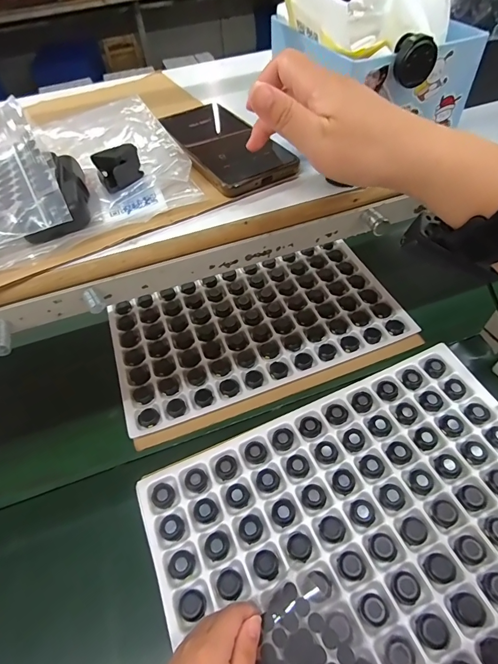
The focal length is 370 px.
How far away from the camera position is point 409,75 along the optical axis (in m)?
0.271

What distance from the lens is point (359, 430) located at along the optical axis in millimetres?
521

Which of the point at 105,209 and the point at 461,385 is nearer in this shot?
the point at 105,209

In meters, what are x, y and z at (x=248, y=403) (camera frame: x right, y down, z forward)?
(-0.001, 0.114, 0.586)

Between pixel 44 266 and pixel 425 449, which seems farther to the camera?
pixel 425 449

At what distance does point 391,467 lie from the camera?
1.600 ft

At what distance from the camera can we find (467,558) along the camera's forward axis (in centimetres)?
41.8

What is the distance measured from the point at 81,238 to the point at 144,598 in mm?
430

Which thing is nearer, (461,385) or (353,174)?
(353,174)

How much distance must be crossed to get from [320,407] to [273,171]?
0.350 meters

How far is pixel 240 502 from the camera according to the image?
18.72 inches

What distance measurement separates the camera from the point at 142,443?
0.552 metres

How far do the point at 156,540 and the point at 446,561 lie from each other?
342 mm

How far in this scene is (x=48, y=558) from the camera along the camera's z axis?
46.3 cm

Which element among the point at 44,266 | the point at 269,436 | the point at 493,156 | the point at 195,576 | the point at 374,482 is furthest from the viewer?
the point at 269,436

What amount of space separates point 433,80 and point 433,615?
0.514m

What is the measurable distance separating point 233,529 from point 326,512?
11.7 cm

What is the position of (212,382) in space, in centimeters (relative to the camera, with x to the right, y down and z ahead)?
(-6.0, 8.2, 60.4)

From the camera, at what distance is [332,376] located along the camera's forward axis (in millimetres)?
606

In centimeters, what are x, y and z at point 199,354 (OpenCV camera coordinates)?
(-8.6, 3.9, 64.1)

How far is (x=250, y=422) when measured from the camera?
1.870 feet

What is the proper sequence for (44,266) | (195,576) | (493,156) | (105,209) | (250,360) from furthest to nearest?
(250,360) → (195,576) → (105,209) → (44,266) → (493,156)

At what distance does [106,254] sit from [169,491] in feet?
1.126
